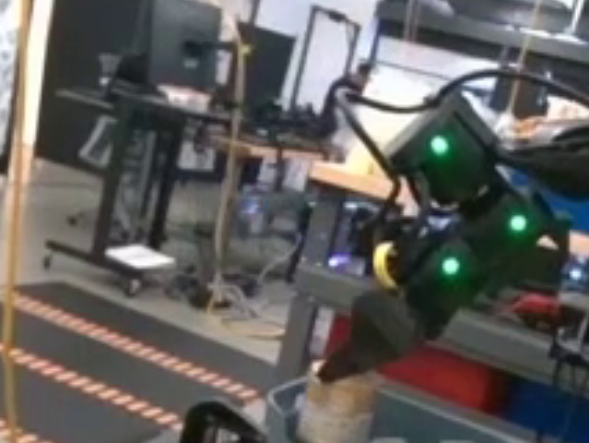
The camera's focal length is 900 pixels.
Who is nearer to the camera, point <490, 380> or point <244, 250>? That's point <490, 380>.
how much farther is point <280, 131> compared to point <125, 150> Roughly 2.2 ft farther from the camera.
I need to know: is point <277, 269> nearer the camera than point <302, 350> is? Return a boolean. False
